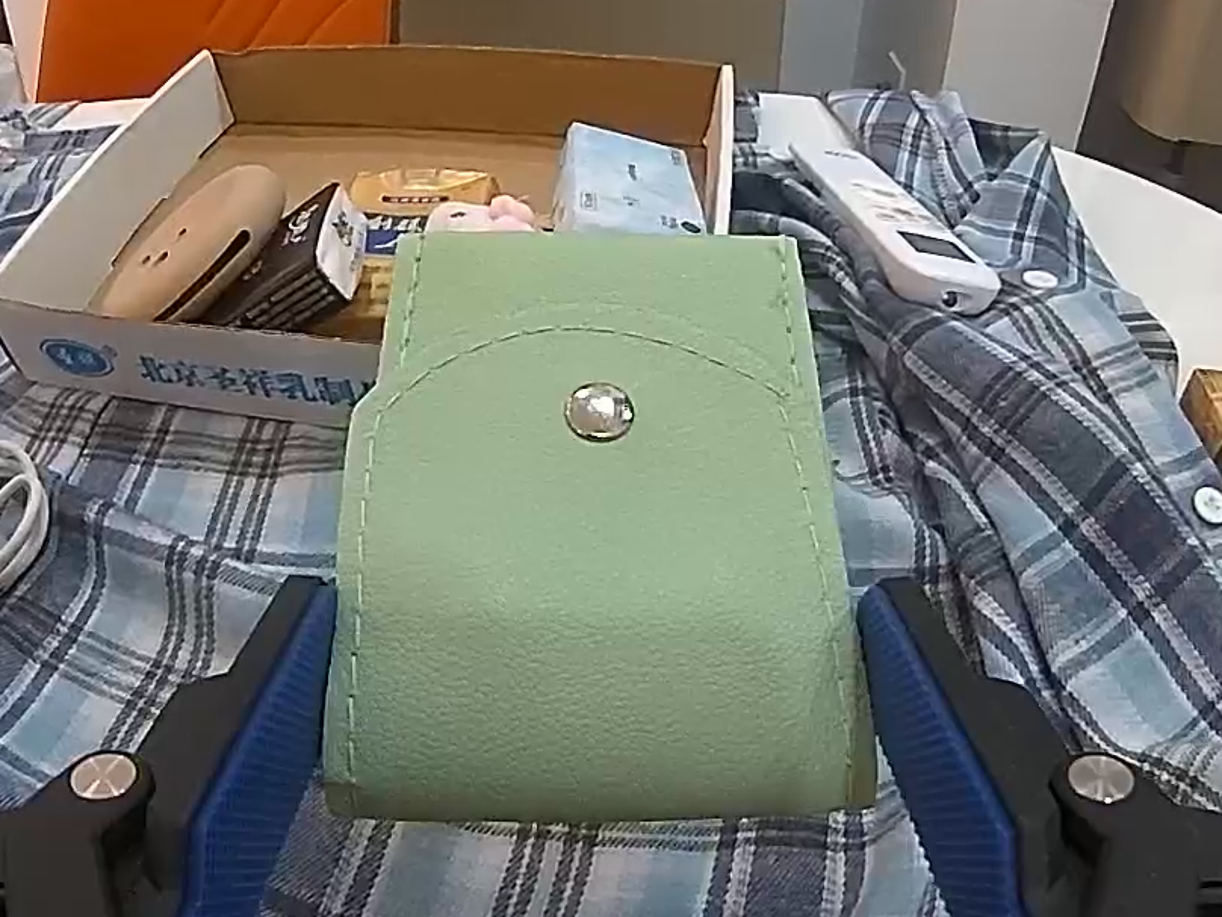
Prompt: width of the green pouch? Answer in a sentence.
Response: I'd estimate 68 mm.

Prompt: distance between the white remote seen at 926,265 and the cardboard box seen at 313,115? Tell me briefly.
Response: Close to 279 mm.

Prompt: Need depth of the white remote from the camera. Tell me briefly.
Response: Estimated at 283 mm.

